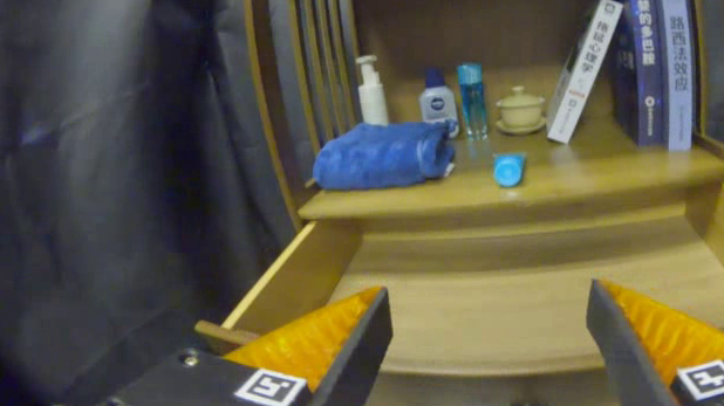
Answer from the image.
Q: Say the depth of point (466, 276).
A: 0.46 m.
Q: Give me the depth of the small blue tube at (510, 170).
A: 0.40 m.
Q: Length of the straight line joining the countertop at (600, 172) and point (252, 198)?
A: 0.73 m.
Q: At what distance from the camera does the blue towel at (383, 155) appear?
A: 0.46 m.
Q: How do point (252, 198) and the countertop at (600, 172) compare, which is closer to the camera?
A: The countertop at (600, 172).
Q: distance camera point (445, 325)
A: 0.39 m.
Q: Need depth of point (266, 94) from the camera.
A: 0.42 m.
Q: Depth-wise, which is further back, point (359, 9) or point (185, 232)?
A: Point (185, 232).
